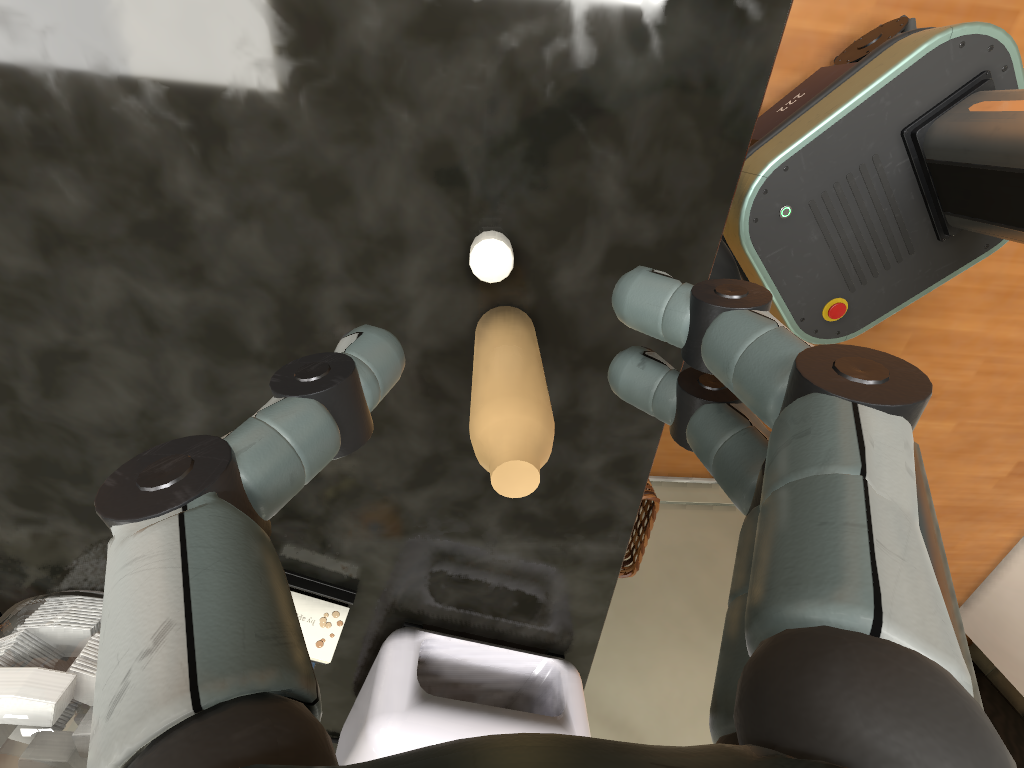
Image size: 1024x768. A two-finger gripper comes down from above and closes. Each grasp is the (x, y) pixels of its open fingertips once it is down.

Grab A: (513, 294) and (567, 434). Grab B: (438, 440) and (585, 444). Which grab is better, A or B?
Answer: B

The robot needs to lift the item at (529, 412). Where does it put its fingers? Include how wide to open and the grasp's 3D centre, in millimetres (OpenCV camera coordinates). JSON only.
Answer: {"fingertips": [[456, 427], [569, 433]], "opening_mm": 56, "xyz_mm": [1, 23, 231]}

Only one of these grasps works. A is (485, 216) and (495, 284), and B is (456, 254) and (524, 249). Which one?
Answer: B

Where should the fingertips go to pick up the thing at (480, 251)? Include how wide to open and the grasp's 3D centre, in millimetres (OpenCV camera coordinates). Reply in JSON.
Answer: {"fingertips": [[454, 253], [526, 253]], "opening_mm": 48, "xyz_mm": [-14, -87, 314]}

